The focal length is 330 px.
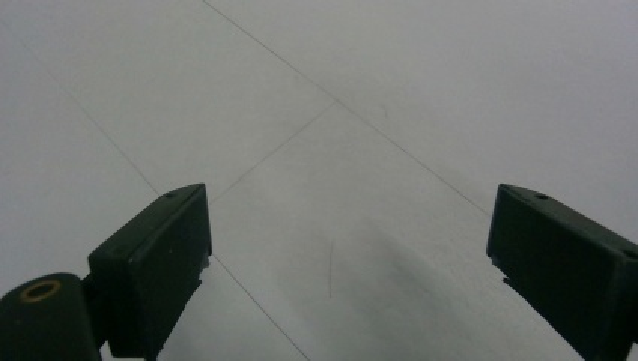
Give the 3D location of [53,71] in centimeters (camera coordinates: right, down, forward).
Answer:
(-13.8, -5.7, 16.9)

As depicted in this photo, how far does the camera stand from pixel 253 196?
14.1cm

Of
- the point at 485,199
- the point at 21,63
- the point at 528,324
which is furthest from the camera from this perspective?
the point at 21,63

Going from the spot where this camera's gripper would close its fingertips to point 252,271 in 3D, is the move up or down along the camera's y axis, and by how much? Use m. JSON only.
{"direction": "down", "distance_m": 0.027}

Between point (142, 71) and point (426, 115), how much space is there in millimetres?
150

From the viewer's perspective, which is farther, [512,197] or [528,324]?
[528,324]

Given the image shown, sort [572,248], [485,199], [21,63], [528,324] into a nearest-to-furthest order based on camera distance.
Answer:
[572,248]
[528,324]
[485,199]
[21,63]

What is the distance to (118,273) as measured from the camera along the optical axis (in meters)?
0.060

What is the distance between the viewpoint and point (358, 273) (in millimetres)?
128

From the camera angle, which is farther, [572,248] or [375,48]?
[375,48]

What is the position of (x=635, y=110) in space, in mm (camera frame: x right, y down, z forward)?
(169, -38, 172)

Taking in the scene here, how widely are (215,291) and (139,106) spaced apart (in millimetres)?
101

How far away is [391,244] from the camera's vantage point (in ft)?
0.439

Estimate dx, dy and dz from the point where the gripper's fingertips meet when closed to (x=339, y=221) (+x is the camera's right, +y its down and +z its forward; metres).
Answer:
(0.000, 0.009, 0.025)

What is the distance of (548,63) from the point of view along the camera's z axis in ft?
0.612

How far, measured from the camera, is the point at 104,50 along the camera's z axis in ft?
0.581

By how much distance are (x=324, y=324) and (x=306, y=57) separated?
13.5 centimetres

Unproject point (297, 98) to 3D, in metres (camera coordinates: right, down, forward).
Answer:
(-0.010, -0.042, 0.167)

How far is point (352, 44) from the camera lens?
0.187 metres

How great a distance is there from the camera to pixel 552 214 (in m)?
0.073

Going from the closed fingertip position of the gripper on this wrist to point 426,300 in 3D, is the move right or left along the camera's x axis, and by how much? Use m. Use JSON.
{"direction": "right", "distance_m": 0.032}

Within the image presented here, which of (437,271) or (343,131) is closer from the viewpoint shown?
(437,271)

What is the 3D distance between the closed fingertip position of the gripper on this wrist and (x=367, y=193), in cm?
3.4

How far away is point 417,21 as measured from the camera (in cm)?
19.8

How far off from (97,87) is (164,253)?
0.139 metres

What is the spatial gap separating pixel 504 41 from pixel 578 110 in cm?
5.8

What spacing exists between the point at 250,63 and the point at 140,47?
62 millimetres
